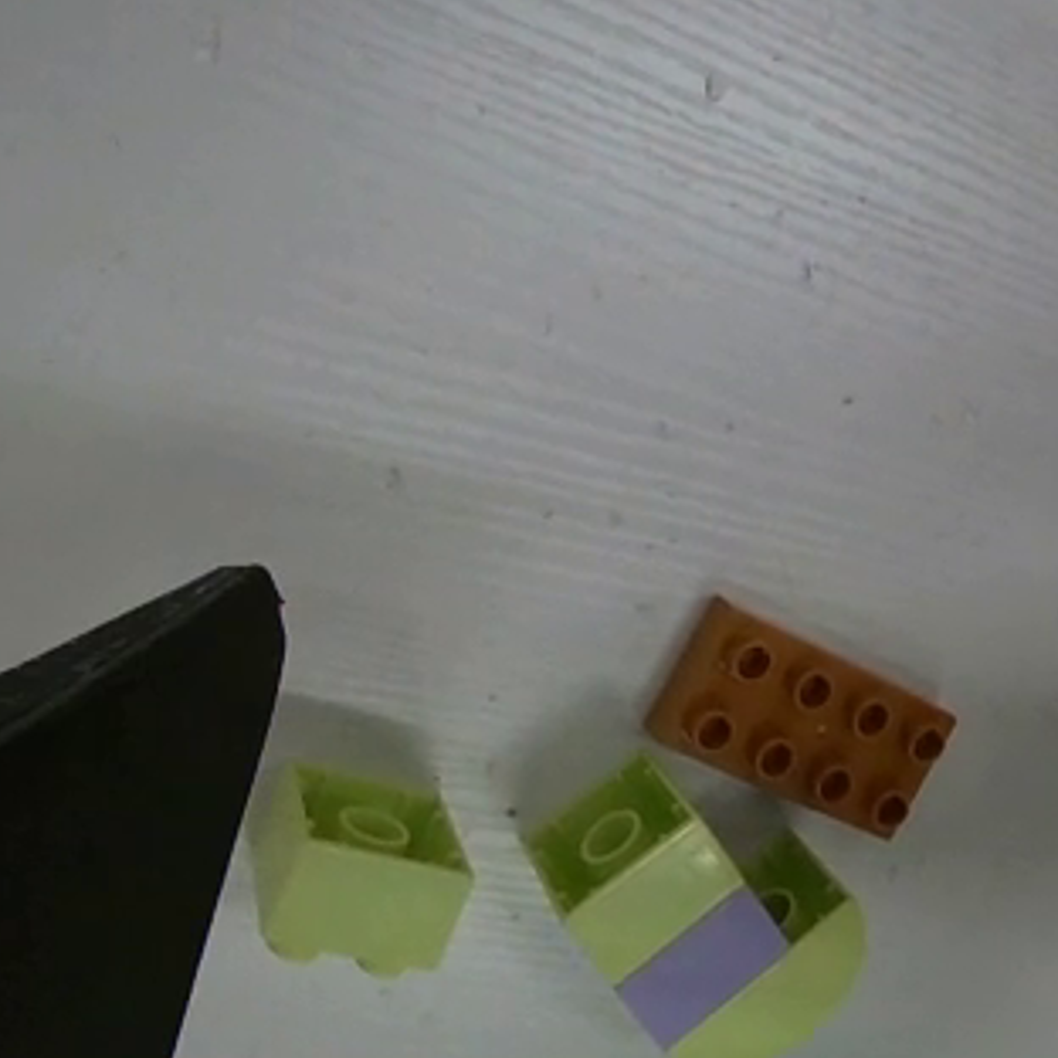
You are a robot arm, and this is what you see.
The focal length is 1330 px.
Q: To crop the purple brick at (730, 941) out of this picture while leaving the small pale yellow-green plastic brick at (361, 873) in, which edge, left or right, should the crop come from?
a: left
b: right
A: b: right
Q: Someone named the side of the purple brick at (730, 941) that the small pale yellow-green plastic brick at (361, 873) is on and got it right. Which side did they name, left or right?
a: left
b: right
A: a: left
